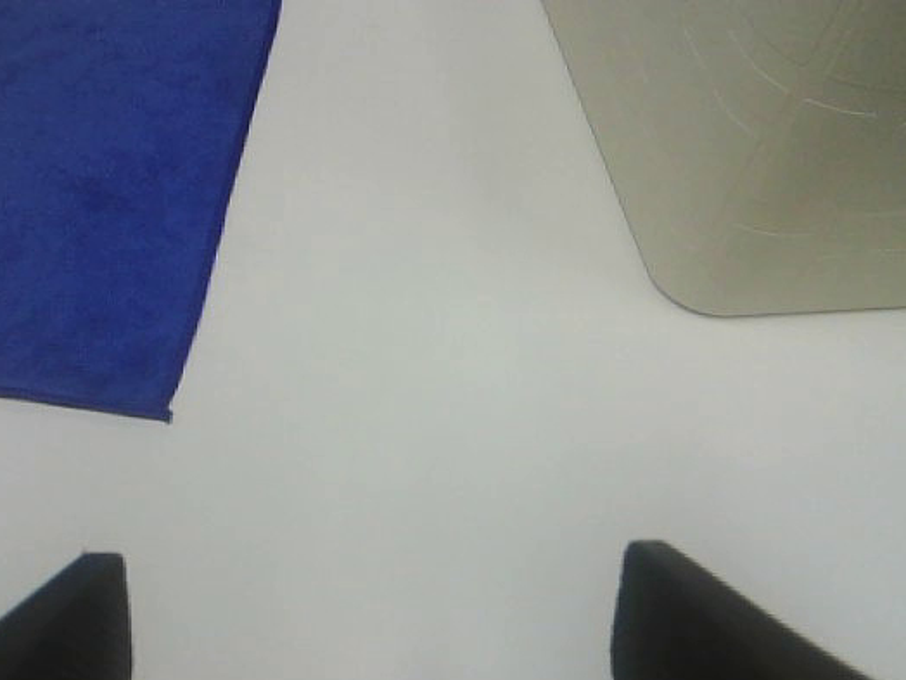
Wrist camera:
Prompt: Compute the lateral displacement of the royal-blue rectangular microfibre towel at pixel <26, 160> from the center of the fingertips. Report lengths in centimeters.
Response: 17.2 to the left

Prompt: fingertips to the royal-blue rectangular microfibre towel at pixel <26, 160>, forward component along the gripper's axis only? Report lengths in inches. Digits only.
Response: 14.7

